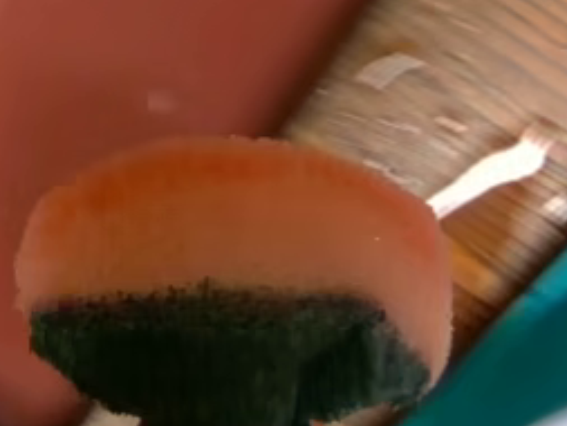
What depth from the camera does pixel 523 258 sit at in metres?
0.267

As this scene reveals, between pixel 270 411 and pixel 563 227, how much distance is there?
220 mm

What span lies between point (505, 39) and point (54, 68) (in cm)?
15.8

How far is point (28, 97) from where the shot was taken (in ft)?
0.836

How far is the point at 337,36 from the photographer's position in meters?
0.252

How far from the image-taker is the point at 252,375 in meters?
0.068

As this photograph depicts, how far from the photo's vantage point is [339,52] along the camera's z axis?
255mm

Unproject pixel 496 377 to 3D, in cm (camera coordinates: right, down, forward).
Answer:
(7.5, 5.8, 27.0)

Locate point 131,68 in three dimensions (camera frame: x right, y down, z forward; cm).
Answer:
(-5.5, -5.1, 25.3)

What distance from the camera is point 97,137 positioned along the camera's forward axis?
0.257 metres

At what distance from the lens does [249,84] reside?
253mm

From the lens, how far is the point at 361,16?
0.828 ft

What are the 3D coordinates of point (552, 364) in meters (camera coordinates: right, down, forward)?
(0.093, 0.053, 0.268)

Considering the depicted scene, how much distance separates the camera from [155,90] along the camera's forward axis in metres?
0.254

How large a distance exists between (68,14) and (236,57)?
0.204ft

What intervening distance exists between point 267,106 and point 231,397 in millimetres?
195

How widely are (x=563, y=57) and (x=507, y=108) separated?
2.5 cm

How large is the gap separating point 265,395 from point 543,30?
0.724ft
